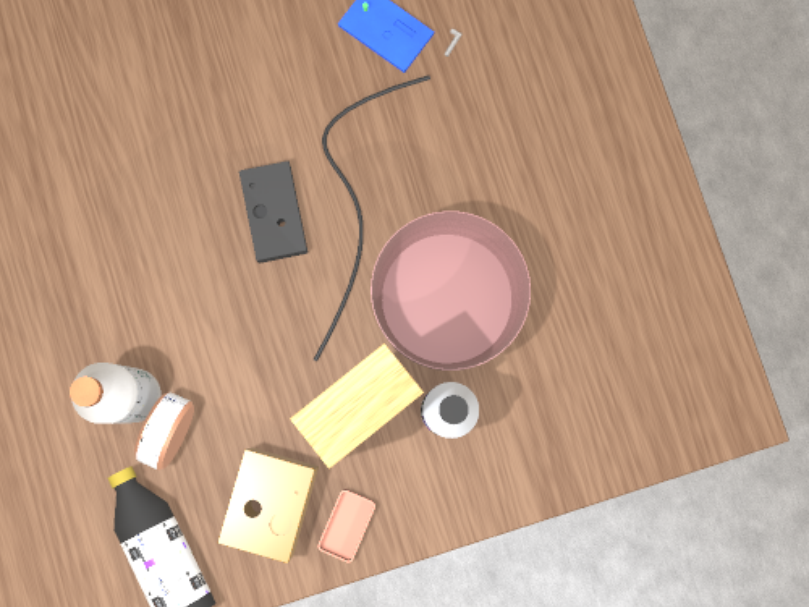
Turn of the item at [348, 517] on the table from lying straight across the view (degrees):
67°
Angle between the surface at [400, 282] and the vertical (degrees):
90°
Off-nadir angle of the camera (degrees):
6°
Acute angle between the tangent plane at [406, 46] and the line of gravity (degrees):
89°
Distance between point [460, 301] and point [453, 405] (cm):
21 cm
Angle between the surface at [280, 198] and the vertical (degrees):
90°
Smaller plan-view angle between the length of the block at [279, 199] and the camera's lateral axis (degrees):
78°
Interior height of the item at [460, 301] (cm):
9 cm
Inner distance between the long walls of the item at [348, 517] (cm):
4 cm
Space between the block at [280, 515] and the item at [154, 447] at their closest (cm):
8 cm
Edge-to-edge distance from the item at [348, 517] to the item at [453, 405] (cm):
11 cm
